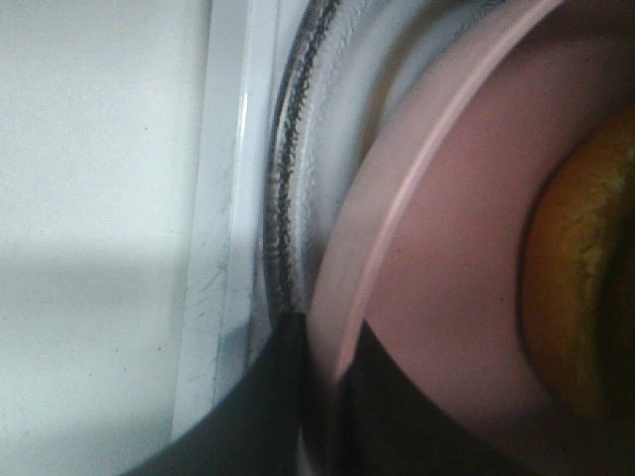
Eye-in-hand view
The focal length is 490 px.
Distance from camera to the round pink plate at (446, 258) minus distance to the spot at (284, 442): what is it? [centimeters]
Answer:
It's 6.6 centimeters deeper.
Measure the spot at (623, 398) to the spot at (575, 346), straight line. [centimeters]
Answer:
The distance is about 1.8 centimeters.
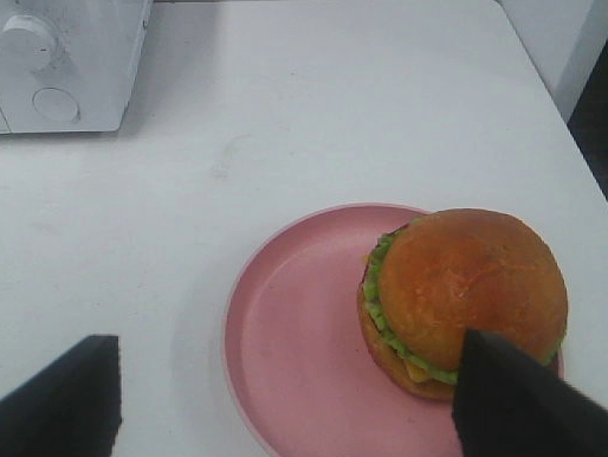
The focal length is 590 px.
Distance from camera to the plate at (301, 375) minus distance to the burger at (460, 282): what is it? [centimeters]
Answer:
It's 6.4 centimeters deeper.
Measure the burger at (460, 282) to the spot at (448, 261), straight line. [centimeters]
Answer:
The distance is about 1.3 centimeters.
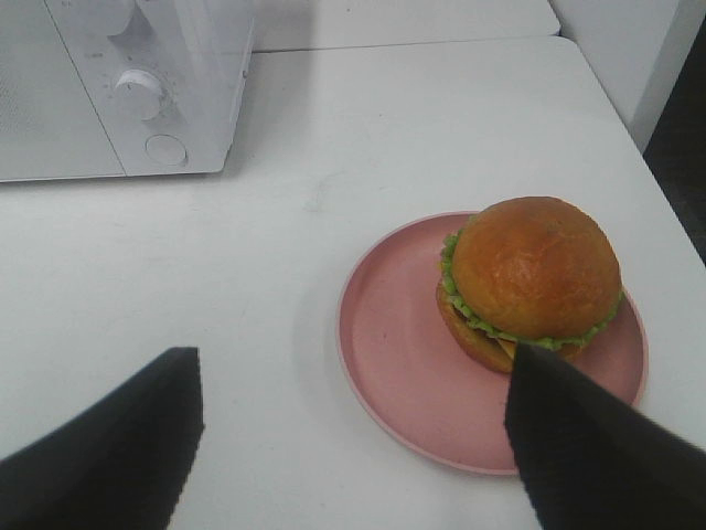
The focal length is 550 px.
Distance from camera to the round pink plate at (403, 343) minus distance to the burger at (532, 282): what is it? [centimeters]
Answer:
It's 8.7 centimeters deeper.
Measure the spot at (374, 151) to the burger at (532, 282), straight line. [centimeters]
Answer:
The distance is about 27.6 centimeters.
